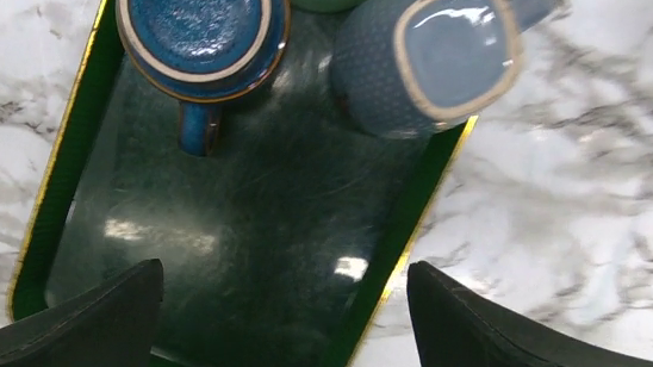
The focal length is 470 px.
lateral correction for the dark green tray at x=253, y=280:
left
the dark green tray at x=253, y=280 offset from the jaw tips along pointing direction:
0.06 m
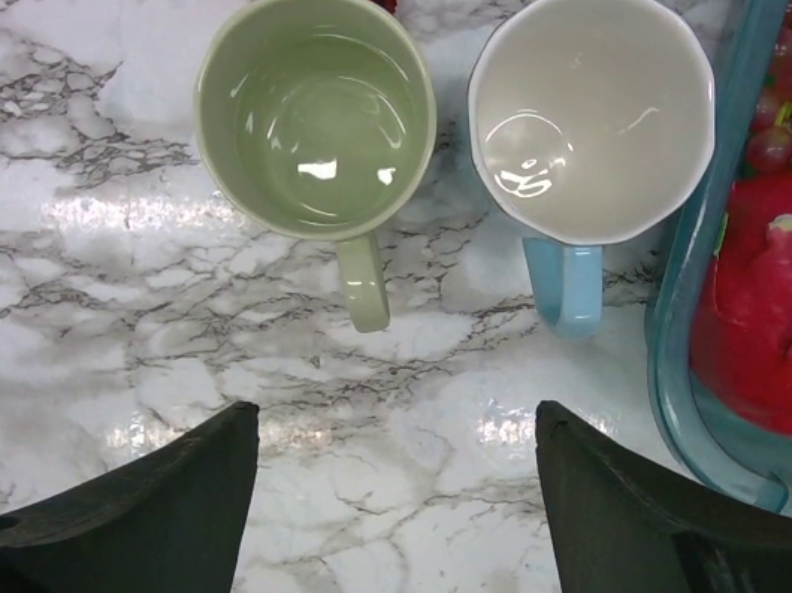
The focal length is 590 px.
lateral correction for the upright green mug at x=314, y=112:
left
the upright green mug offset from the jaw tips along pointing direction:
0.19 m
